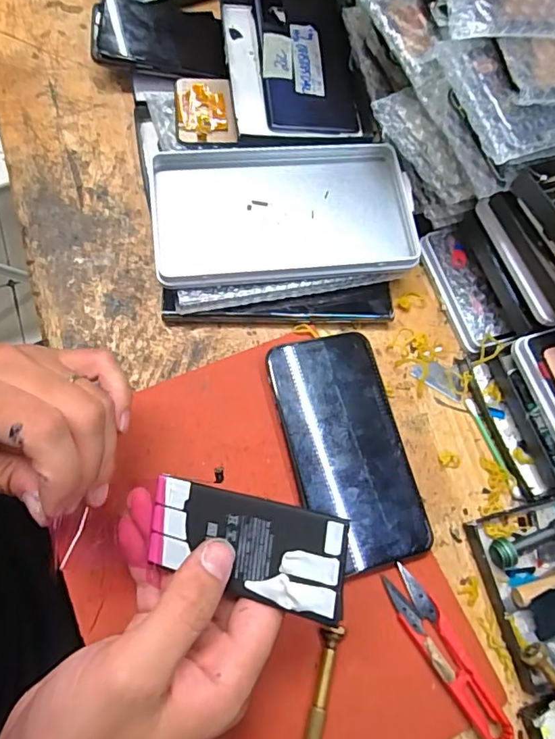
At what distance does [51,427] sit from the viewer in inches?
8.39

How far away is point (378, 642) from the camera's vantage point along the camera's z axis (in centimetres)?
30.5

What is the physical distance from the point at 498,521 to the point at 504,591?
4.1 cm

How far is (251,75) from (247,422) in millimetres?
292

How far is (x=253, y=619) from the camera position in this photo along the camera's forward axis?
0.23 meters

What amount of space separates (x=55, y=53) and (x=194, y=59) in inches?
4.73

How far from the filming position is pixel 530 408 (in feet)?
1.12

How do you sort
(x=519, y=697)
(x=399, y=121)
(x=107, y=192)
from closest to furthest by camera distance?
(x=519, y=697), (x=399, y=121), (x=107, y=192)

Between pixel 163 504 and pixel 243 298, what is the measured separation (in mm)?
153

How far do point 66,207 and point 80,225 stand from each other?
2.0 cm

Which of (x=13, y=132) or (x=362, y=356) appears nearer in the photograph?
(x=362, y=356)

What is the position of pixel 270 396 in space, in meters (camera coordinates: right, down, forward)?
(-0.005, 0.018, 0.344)

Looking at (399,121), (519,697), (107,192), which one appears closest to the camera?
(519,697)

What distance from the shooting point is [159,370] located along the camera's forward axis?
351 millimetres

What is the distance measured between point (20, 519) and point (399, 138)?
1.404 feet

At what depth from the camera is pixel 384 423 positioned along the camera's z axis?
0.34 metres

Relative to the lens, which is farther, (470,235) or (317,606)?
(470,235)

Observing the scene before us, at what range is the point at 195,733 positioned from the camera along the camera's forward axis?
0.20m

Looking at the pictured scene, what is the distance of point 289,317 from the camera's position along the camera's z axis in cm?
36.7

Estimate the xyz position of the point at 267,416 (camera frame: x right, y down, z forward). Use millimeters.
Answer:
(-7, 31, 341)

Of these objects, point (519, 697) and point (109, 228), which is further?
point (109, 228)

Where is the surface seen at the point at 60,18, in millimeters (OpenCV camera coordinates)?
(-191, -309, 445)

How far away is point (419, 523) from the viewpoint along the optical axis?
32.0 centimetres
